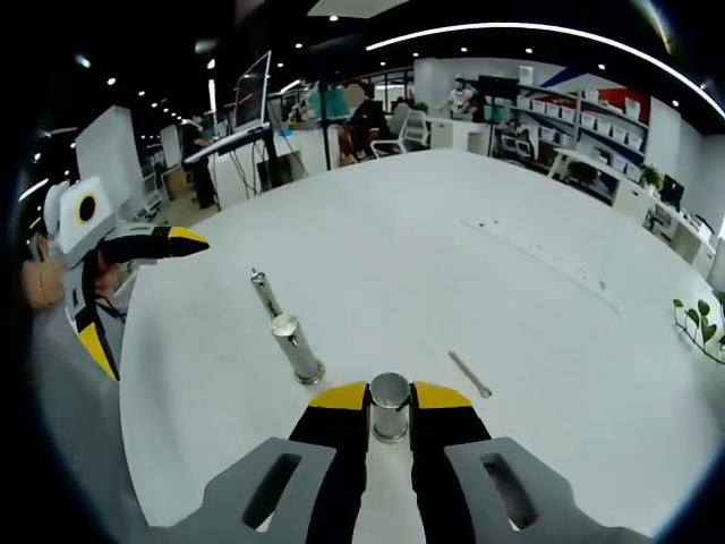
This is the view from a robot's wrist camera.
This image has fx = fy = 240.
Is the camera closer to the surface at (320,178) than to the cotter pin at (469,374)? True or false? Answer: false
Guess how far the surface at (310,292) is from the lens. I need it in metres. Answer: 0.261 metres
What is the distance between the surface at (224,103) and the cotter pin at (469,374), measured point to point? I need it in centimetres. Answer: 539.2 centimetres
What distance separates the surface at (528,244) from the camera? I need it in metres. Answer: 0.321 metres
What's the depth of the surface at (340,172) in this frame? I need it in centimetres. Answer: 62.5 centimetres
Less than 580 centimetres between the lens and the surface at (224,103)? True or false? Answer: true
